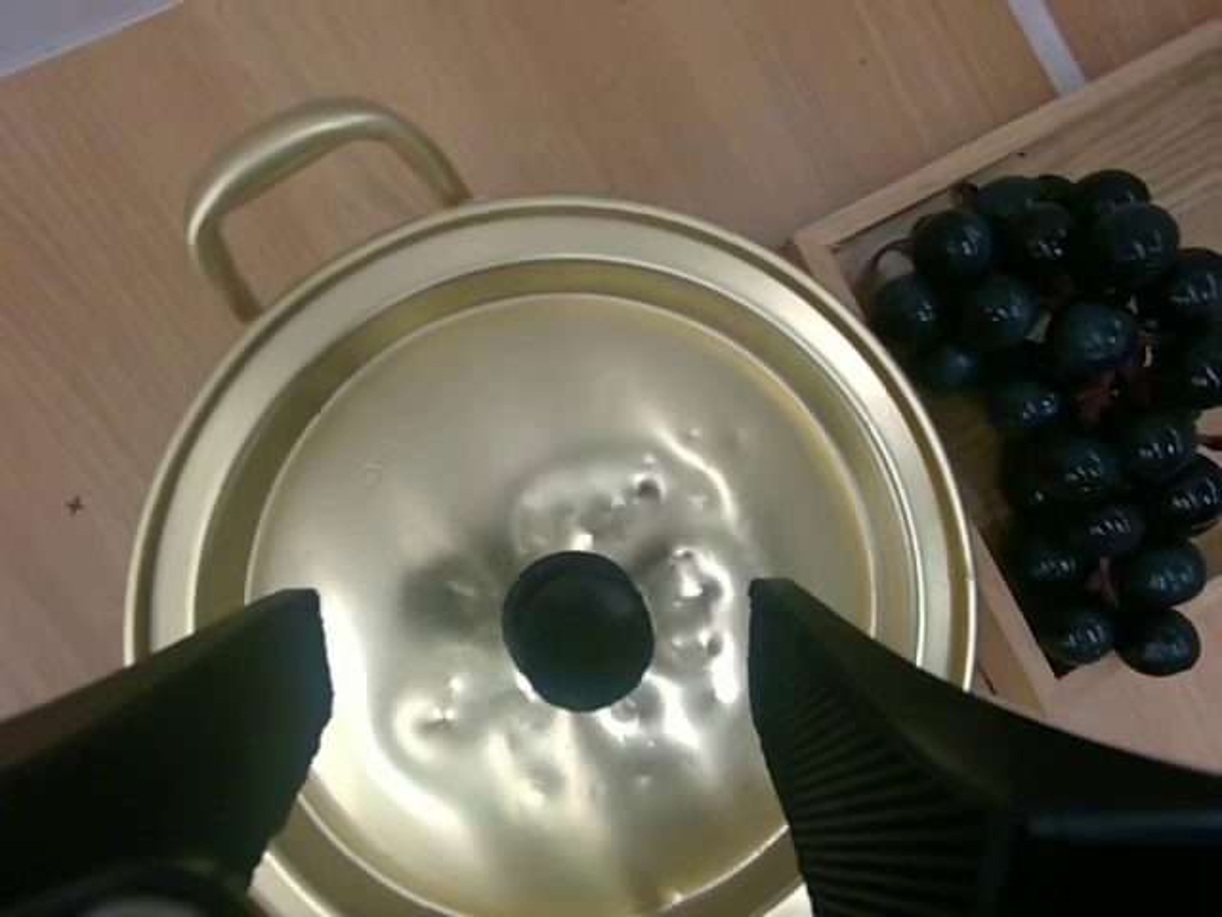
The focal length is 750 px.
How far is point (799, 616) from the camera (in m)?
0.099
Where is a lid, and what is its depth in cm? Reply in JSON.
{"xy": [440, 499], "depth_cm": 15.1}
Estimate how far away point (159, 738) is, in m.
0.078
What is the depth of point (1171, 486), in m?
0.198
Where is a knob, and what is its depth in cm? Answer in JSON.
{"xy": [577, 629], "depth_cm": 12.5}
